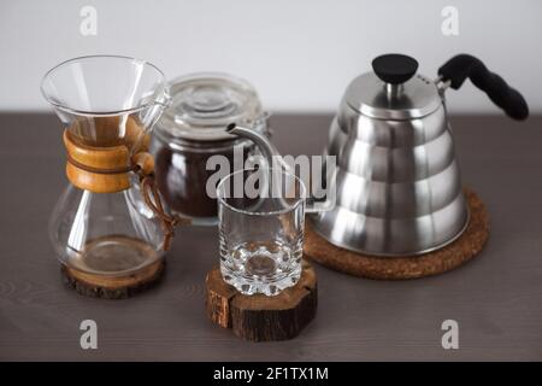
**Estimate the physical length of the glass jar from the picture.**
about 0.15 meters

**Which is the bigger of the two objects in reality, the clear glass cup or the round cork mat @ <405, 263>?**
the round cork mat

**Judging from the image, how far is the stainless steel kettle @ <401, 158> from the glass jar lid @ <210, 106>?**
about 0.21 meters

**How big is the chemex coffee maker @ <109, 174> along its longest side?**
about 0.23 meters

**how long the glass jar lid @ <210, 106> is?**
about 0.10 meters

**Exceeds 0.1 meters in width: the clear glass cup?**
no

**Straight-line distance, the clear glass cup @ <260, 229> to the round cork mat @ <405, 263>?**
about 0.15 meters

